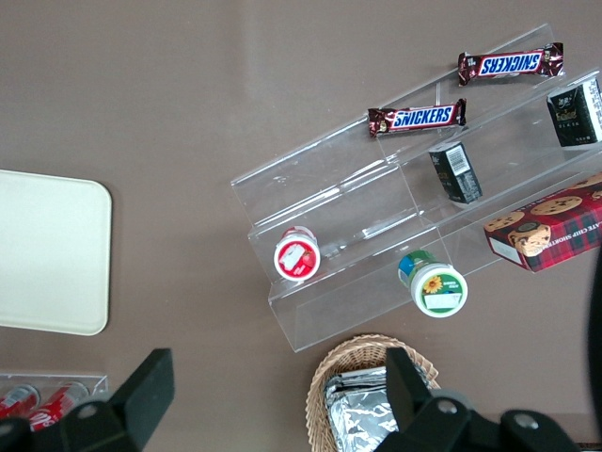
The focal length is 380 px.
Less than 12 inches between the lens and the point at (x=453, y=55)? No.
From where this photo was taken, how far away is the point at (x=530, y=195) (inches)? About 21.5 inches.
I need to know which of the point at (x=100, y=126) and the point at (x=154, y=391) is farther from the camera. The point at (x=100, y=126).
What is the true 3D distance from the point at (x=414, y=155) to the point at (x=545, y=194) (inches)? About 7.7 inches.
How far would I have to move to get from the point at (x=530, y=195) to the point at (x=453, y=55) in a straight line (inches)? About 9.1 inches.
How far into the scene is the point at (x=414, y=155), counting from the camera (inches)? About 21.4 inches.
